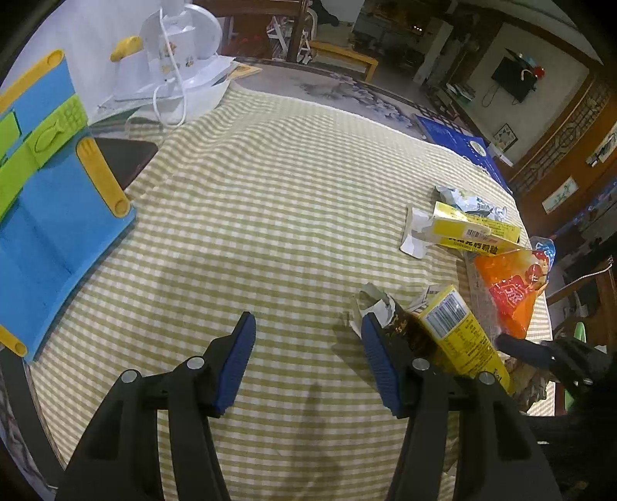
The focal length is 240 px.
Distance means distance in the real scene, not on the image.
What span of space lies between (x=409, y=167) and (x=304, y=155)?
0.537 ft

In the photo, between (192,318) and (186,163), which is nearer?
(192,318)

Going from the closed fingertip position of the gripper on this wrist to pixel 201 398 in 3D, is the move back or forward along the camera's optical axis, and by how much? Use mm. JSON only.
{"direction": "back", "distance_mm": 71}

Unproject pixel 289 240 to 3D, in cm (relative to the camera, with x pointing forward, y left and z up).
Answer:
(20.9, 1.7, 1.7)

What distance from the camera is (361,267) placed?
21.4 centimetres

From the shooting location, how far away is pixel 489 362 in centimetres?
13.3

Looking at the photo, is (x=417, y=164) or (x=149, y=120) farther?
(x=417, y=164)

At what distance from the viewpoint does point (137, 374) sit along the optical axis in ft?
0.202

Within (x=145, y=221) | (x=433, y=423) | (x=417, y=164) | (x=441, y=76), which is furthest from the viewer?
(x=441, y=76)

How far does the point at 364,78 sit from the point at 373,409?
6.675ft

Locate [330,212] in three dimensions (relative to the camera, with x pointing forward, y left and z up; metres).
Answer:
(0.234, -0.022, 0.047)

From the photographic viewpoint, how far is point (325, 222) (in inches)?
8.92

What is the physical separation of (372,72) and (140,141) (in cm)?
187.3

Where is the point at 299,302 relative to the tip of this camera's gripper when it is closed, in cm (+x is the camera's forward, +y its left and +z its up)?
(5.6, 0.7, 0.1)

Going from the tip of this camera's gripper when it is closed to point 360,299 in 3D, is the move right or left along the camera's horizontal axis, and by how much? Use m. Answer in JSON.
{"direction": "right", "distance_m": 0.042}

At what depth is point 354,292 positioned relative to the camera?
0.662 feet

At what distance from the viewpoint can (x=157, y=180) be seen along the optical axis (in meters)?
0.196

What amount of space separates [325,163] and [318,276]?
146 millimetres

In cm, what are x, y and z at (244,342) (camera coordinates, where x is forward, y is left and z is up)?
(9.6, 2.8, -3.6)

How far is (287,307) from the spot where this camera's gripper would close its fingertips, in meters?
0.054

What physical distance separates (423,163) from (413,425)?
38.4 centimetres

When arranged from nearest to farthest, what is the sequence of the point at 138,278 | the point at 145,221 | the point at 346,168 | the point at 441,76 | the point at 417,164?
the point at 138,278
the point at 145,221
the point at 346,168
the point at 417,164
the point at 441,76

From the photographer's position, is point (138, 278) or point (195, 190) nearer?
point (138, 278)

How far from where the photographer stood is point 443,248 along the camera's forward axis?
0.835 ft

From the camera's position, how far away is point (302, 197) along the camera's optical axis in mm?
234

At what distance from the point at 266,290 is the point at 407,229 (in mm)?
170

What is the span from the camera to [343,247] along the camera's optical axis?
219 mm
